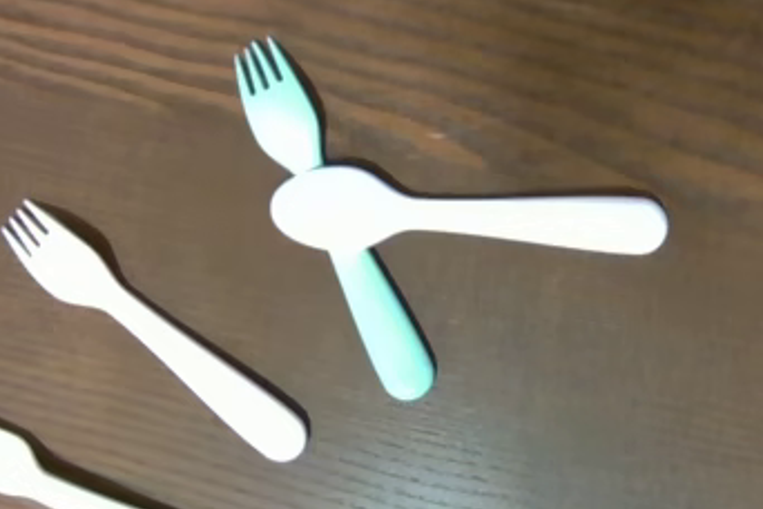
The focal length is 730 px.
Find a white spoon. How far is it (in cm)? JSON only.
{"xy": [340, 208], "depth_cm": 29.4}
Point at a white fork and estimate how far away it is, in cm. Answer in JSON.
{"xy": [68, 269], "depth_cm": 30.6}
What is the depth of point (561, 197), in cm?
29.3
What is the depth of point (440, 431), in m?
0.305
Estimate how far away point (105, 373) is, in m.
0.311
